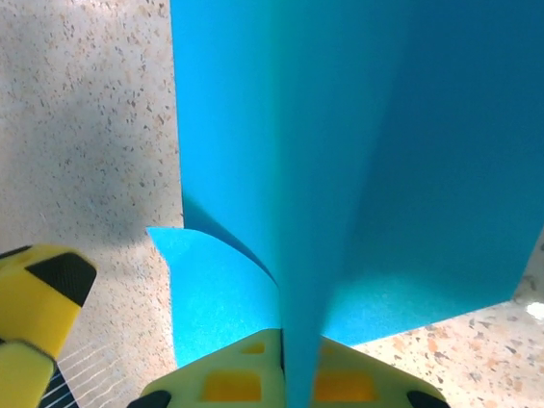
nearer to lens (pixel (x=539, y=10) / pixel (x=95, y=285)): Pixel (x=539, y=10).
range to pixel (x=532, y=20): 65 mm.
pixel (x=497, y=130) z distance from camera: 74 mm.
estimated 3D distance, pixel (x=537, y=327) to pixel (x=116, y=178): 197 mm.
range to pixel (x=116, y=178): 208 mm.
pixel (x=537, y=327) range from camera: 85 mm.
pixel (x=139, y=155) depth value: 182 mm.
